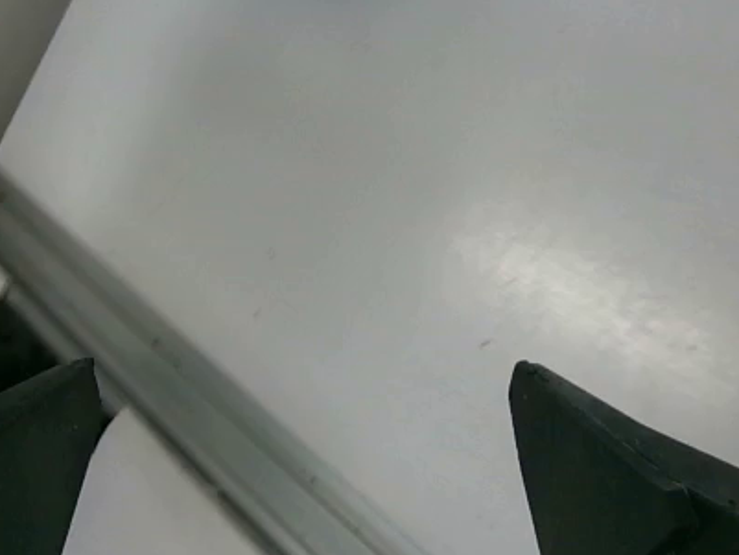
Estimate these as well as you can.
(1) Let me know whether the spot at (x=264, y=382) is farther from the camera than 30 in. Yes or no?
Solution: No
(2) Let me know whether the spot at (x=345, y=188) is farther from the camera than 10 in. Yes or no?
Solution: Yes
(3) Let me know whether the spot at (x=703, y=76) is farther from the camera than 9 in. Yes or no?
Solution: Yes
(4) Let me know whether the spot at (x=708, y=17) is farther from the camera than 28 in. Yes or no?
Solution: No
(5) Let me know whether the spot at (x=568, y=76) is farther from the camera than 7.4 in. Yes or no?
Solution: Yes
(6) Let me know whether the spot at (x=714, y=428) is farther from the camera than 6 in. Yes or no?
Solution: Yes
